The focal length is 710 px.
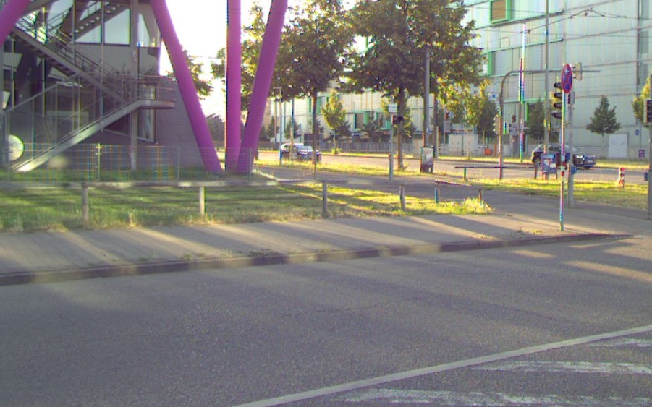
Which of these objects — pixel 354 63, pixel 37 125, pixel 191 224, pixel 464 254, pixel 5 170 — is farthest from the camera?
pixel 354 63

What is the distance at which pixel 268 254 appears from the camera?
407 inches

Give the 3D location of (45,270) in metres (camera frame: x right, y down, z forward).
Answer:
(-3.38, 0.76, 8.87)

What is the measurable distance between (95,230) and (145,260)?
2512 millimetres

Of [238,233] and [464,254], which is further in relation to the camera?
[238,233]

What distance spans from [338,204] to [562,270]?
8.60m

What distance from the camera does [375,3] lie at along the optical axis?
119ft

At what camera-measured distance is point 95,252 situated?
9.76 m

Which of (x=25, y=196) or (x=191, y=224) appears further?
(x=25, y=196)

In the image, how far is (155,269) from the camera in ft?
30.6

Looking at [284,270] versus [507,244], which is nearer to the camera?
[284,270]

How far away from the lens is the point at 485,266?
368 inches

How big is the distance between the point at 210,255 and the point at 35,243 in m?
2.63

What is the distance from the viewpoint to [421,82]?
36348 mm

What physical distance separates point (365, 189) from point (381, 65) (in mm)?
18029

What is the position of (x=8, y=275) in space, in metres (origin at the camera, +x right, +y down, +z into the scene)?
(-3.70, 0.80, 8.60)

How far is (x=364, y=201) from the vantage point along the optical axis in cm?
1828

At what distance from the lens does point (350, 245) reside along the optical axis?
11.0 metres

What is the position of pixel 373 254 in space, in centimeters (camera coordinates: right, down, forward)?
(71, 72, 1058)

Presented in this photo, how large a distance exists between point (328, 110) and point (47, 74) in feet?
144

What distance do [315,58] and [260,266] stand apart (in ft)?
131

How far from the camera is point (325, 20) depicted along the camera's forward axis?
47.9 m

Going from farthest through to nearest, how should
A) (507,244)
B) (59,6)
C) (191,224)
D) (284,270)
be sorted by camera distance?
1. (59,6)
2. (191,224)
3. (507,244)
4. (284,270)
